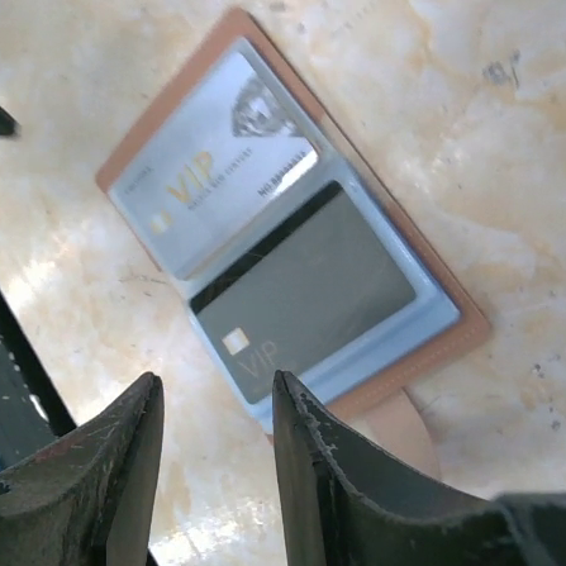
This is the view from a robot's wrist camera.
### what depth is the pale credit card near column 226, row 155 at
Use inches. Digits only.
8.8

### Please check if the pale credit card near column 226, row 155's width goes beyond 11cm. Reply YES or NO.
NO

